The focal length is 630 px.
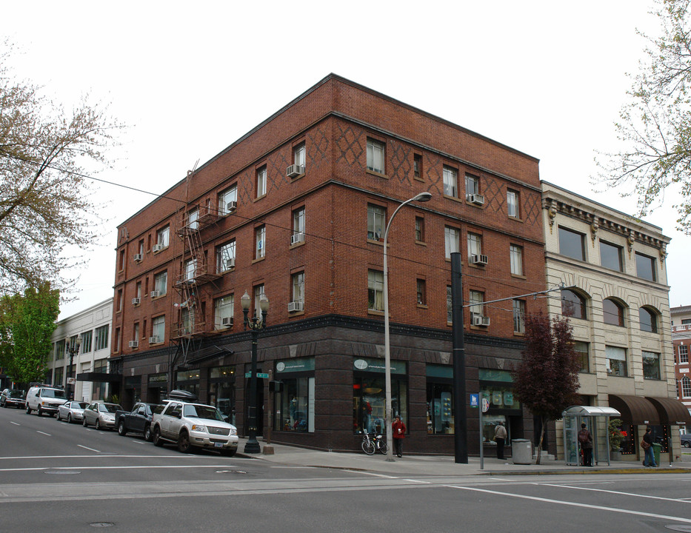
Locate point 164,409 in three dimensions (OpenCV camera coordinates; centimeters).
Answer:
(-703, 556, 2438)

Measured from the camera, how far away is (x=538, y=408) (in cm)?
2753

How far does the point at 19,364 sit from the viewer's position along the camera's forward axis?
72.4 metres

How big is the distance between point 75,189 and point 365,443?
14.4 m

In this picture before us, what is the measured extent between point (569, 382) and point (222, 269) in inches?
729

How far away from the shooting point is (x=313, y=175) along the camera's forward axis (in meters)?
27.8

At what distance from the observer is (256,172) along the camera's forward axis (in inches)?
1268

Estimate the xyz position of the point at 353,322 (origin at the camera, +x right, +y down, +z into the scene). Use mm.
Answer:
(338, 2323, 26125)

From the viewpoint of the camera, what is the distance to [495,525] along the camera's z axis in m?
9.82

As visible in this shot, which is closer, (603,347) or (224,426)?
(224,426)

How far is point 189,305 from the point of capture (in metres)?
36.0

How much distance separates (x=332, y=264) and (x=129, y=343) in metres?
24.5

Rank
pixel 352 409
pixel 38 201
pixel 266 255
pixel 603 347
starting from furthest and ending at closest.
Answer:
1. pixel 603 347
2. pixel 266 255
3. pixel 352 409
4. pixel 38 201

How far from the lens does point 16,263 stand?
2119 cm

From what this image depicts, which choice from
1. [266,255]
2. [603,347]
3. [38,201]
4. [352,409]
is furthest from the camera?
[603,347]

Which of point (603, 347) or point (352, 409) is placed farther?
point (603, 347)

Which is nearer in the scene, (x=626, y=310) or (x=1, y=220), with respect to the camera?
(x=1, y=220)

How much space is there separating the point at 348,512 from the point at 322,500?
1.40 meters

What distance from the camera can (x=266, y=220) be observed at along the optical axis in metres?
30.7

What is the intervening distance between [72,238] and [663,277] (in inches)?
1550

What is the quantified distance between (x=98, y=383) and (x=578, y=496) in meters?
44.8

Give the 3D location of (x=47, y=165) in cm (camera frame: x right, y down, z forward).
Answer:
(-974, -331, 2056)

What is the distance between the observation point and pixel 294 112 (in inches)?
1173
